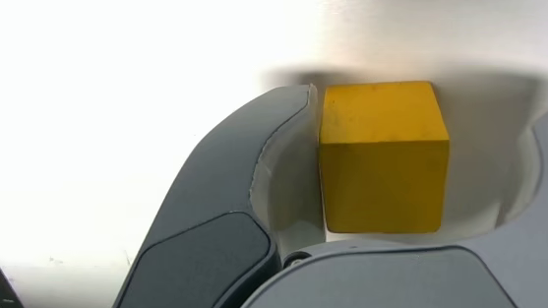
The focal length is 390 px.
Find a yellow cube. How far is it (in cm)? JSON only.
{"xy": [384, 136], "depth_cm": 11.5}
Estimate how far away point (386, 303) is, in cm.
5.4
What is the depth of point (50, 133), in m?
0.181
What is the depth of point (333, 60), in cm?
14.6
